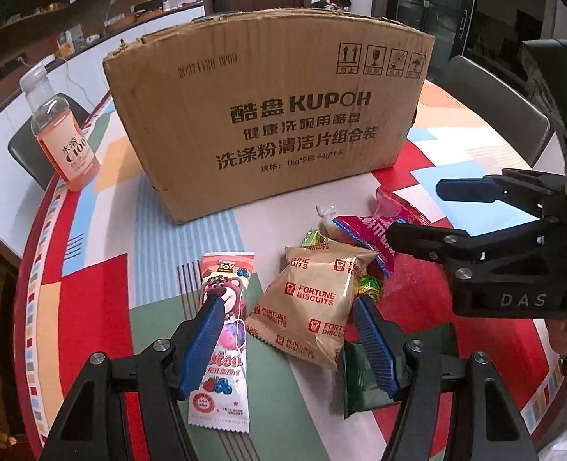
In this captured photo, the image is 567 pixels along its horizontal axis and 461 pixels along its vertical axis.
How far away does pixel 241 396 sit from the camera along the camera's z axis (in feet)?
0.384

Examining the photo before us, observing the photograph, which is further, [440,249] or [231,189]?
[231,189]

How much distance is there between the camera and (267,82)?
0.403ft

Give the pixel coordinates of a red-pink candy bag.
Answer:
(384, 220)

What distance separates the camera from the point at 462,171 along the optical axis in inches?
9.58

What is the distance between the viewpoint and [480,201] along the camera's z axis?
0.138 metres

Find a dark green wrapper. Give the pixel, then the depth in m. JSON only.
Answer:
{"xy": [359, 393], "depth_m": 0.114}

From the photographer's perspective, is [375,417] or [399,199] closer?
[375,417]

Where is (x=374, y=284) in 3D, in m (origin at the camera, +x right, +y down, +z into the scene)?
(0.058, 0.034, 0.142)

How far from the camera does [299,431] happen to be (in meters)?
0.110

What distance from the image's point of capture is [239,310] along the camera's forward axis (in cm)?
14.7

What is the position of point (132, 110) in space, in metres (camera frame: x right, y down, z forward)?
(-0.086, -0.069, 0.104)

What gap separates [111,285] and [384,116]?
27.6cm

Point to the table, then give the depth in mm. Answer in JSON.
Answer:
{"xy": [116, 284], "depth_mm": 168}

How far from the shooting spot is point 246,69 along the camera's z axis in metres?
0.112

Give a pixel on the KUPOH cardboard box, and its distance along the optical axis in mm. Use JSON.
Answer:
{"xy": [267, 121], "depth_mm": 146}

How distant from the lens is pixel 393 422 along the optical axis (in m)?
0.107

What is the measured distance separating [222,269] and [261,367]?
73 millimetres

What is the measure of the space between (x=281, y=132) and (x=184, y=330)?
0.137 metres

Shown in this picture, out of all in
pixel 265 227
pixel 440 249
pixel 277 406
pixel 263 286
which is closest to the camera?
pixel 440 249

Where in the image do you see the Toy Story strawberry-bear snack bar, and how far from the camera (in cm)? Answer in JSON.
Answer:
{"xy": [223, 345], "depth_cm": 13.4}

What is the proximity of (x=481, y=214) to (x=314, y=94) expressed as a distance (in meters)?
0.223
